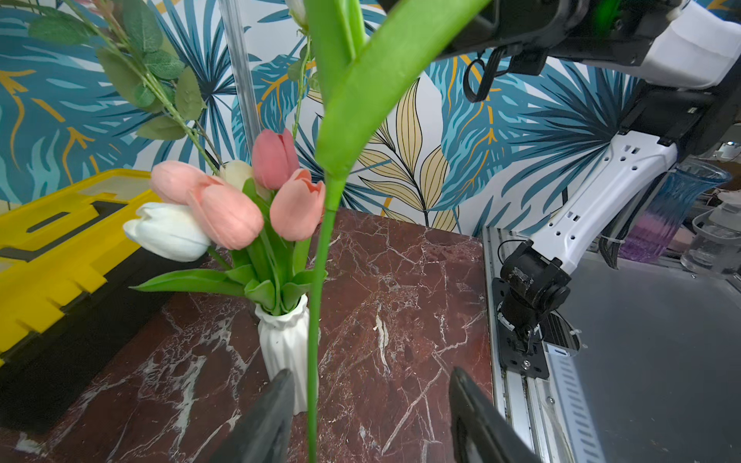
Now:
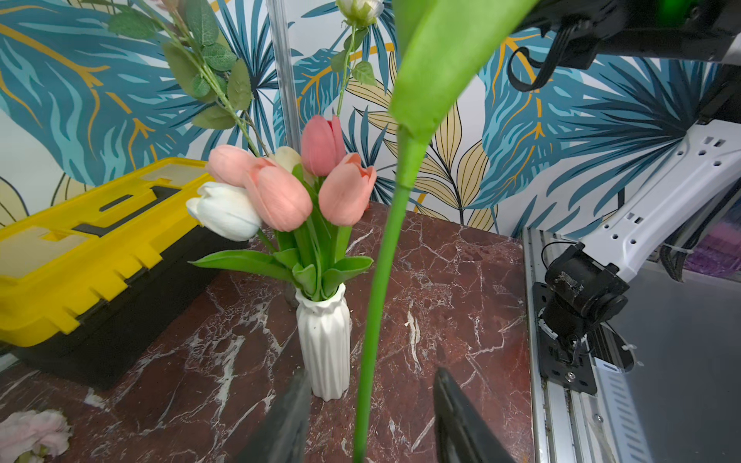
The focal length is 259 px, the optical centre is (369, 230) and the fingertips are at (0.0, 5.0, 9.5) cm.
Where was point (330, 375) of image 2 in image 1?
[297, 388]
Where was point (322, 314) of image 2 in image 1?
[284, 328]
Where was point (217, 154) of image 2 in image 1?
[160, 170]
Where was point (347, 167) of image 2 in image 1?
[295, 183]
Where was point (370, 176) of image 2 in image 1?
[320, 191]
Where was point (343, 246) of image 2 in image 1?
[302, 258]
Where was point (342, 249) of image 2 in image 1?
[302, 261]
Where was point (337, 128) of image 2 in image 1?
[292, 139]
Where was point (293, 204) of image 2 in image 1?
[242, 222]
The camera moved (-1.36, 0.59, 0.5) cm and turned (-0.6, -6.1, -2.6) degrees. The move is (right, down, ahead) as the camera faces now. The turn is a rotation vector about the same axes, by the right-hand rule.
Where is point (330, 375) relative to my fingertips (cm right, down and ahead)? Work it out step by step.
Same point in image 1: (297, 388)
Lens distortion: small
Corrected for the turn = (297, 388) rotated by (0.6, 6.1, 2.6) degrees = (320, 378)
Shift in x = 320 - 330 = -10 px
Pixels from centre = 320 - 369 = -49 px
Depth = (focal length · move right - pixels from centre · move ahead) / shift = (259 · (-1.36) - (-49) · 0.5) / (-10) = (-352.24 - (-24.5)) / (-10) = -327.74 / (-10) = 32.8 cm
Right of the camera ≈ -4.9 cm
Down from the camera ≈ 17.2 cm
Offset = (right, down, depth) - fingertips = (-4.9, 17.2, 32.8) - (0.0, 5.0, 9.5) = (-4.9, 12.2, 23.3) cm
Between the fingers? no
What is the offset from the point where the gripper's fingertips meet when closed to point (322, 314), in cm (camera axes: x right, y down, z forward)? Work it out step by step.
Same point in image 1: (284, 328)
Lens distortion: small
Corrected for the turn = (284, 328) rotated by (0.6, 6.1, 2.6) degrees = (310, 319)
Shift in x = 310 - 322 = -12 px
Pixels from centre = 310 - 369 = -59 px
Depth = (focal length · move right - pixels from centre · move ahead) / shift = (259 · (-1.36) - (-59) · 0.5) / (-12) = (-352.24 - (-29.5)) / (-12) = -322.74 / (-12) = 26.9 cm
Right of the camera ≈ -4.9 cm
Down from the camera ≈ 8.2 cm
Offset = (right, down, depth) - fingertips = (-4.9, 8.2, 26.9) - (0.0, 5.0, 9.5) = (-4.9, 3.2, 17.4) cm
Between the fingers? no
